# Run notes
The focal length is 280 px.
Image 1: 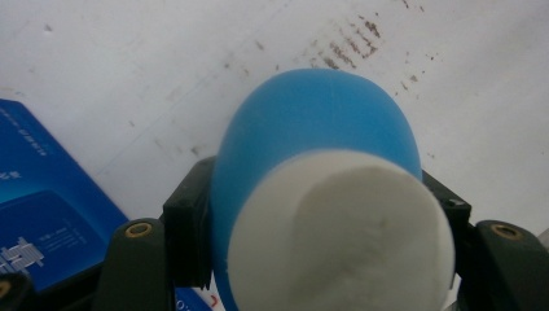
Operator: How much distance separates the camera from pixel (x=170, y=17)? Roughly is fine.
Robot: 23 cm.
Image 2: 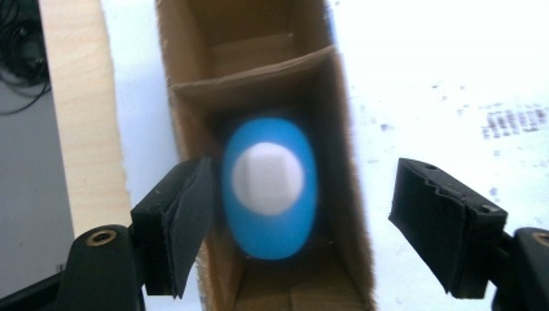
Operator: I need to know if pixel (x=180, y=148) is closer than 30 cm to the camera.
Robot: Yes.
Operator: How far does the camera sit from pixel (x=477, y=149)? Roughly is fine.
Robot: 32 cm.
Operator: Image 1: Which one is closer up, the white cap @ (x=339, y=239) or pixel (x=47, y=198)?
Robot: The white cap @ (x=339, y=239).
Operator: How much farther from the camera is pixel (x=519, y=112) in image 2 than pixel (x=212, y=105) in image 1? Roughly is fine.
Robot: 8 cm.
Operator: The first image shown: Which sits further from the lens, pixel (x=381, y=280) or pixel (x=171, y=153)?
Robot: Pixel (x=171, y=153).
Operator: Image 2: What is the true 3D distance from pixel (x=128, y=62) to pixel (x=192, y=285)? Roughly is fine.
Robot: 27 cm.
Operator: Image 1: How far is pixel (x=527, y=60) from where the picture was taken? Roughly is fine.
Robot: 24 cm.
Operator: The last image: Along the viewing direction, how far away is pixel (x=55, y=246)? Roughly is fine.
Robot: 91 cm.
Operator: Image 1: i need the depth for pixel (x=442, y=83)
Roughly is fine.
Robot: 24 cm.
